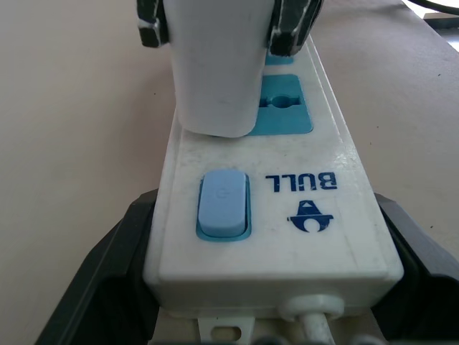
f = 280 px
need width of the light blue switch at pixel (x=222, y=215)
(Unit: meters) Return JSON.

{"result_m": 0.011}

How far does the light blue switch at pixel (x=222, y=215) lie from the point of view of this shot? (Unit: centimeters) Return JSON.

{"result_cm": 6.6}

